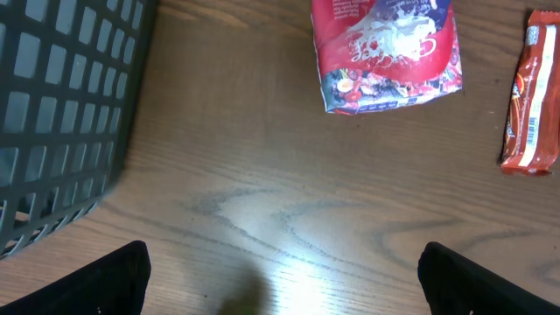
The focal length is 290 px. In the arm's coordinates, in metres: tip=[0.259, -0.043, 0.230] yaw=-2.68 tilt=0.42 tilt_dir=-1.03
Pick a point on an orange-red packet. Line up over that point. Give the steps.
Orange-red packet: at (534, 121)
Going straight down, the gripper lands at: (287, 179)
Offset right in the image ≈ 0.272 m
Offset up in the image ≈ 0.070 m
Image right, in the arm's axes = (cos(yaw), sin(yaw)) = (cos(-2.68), sin(-2.68)) = (-0.895, -0.445)
Image up, in the arm's axes = (-sin(yaw), cos(yaw)) = (0.445, -0.895)
Move = offset right · image right + offset up · image up = 0.272 · (-0.895, -0.445) + 0.070 · (0.445, -0.895) = (-0.212, -0.184) m
Target = tip + move = (0.259, -0.043) + (-0.212, -0.184) = (0.047, -0.227) m
Distance to move = √((-0.212)² + (-0.184)²) = 0.281 m
Lined up before the move (within 0.02 m)? 0.281 ≥ 0.02, so no
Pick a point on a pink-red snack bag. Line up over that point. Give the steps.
Pink-red snack bag: at (388, 43)
Going straight down, the gripper lands at: (287, 179)
Offset right in the image ≈ 0.092 m
Offset up in the image ≈ 0.135 m
Image right, in the arm's axes = (cos(yaw), sin(yaw)) = (cos(-2.68), sin(-2.68)) = (-0.895, -0.445)
Image up, in the arm's axes = (-sin(yaw), cos(yaw)) = (0.445, -0.895)
Move = offset right · image right + offset up · image up = 0.092 · (-0.895, -0.445) + 0.135 · (0.445, -0.895) = (-0.022, -0.162) m
Target = tip + move = (0.259, -0.043) + (-0.022, -0.162) = (0.237, -0.205) m
Distance to move = √((-0.022)² + (-0.162)²) = 0.163 m
Lined up before the move (within 0.02 m)? 0.163 ≥ 0.02, so no
